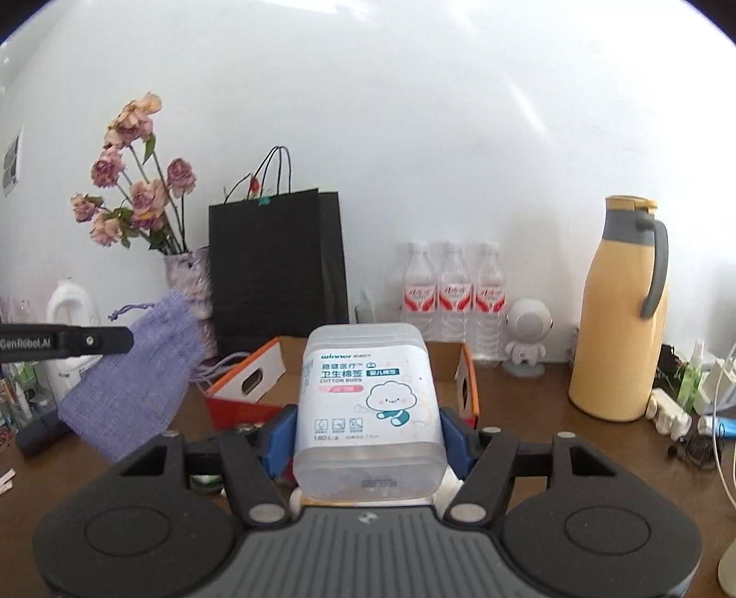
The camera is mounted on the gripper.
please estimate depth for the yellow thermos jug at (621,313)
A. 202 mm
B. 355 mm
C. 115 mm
B
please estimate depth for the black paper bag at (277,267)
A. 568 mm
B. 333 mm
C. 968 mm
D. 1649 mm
A
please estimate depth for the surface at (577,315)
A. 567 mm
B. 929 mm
A
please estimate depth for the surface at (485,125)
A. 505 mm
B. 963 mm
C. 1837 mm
A
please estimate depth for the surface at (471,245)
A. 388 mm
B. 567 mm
B
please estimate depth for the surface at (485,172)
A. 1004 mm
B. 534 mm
B
